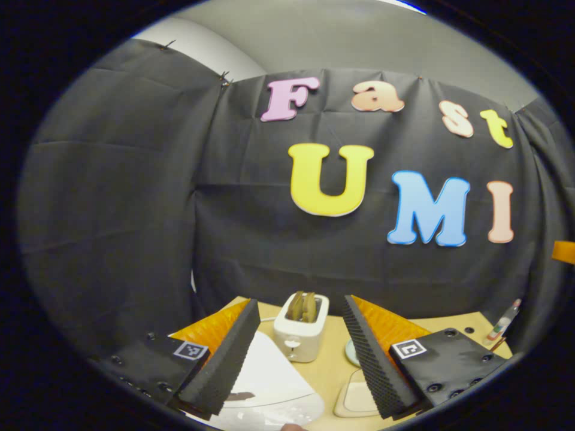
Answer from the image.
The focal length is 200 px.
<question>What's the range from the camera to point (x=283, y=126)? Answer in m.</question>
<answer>about 0.838 m</answer>
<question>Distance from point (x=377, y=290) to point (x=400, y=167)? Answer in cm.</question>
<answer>about 58.3 cm</answer>
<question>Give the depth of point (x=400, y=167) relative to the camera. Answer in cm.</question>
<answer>about 65.0 cm</answer>
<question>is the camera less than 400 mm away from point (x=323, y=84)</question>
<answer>no</answer>
